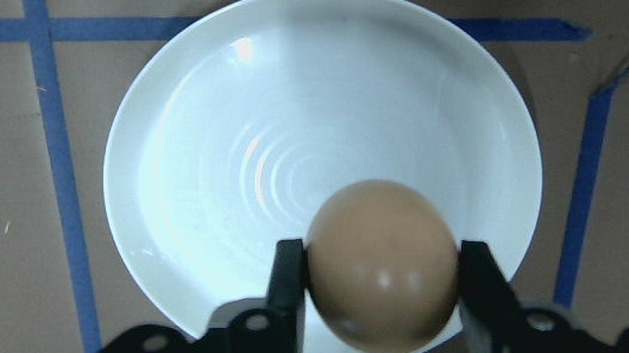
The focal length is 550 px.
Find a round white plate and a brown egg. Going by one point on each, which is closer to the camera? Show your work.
Round white plate: pixel (241, 142), depth ≈ 23.8 cm
Brown egg: pixel (381, 264), depth ≈ 13.4 cm
Depths: 13.4 < 23.8
Closer: brown egg
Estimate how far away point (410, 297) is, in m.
0.132
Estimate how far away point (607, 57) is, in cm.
23.2
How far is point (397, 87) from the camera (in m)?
0.230
